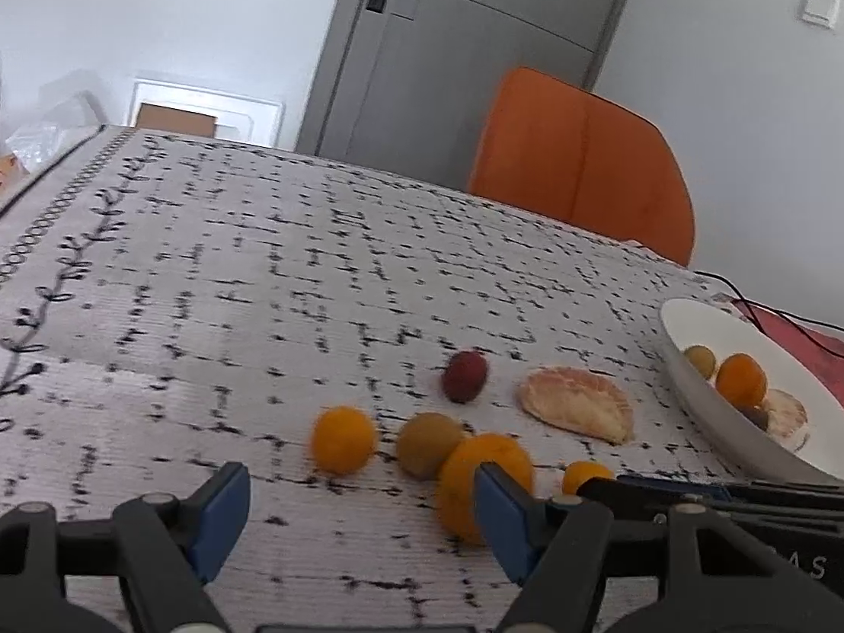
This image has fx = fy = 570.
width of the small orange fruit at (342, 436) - 2.3 cm.
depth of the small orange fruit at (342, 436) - 20.1 cm.
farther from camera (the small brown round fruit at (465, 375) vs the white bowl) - The white bowl.
